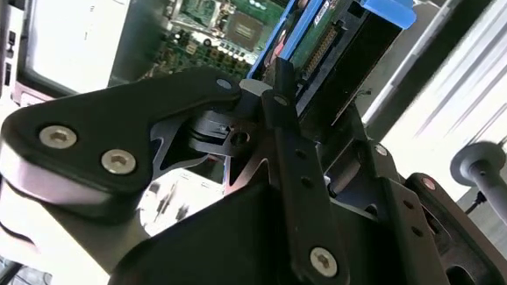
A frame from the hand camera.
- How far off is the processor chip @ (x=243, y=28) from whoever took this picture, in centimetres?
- 44.2 cm
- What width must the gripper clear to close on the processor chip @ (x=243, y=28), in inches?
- 1.6 in
